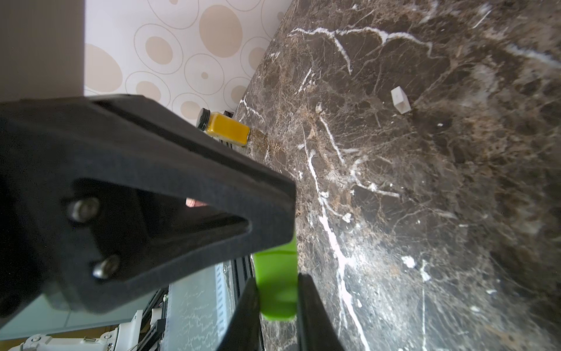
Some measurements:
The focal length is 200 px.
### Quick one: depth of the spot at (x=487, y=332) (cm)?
Roughly 11.6 centimeters

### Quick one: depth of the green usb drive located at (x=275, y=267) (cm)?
Roughly 8.2 centimeters

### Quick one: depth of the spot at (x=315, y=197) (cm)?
Roughly 24.5 centimeters

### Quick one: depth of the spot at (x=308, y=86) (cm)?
Roughly 31.1 centimeters

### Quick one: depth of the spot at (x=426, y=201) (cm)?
Roughly 15.4 centimeters

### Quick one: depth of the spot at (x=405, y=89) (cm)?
Roughly 18.8 centimeters

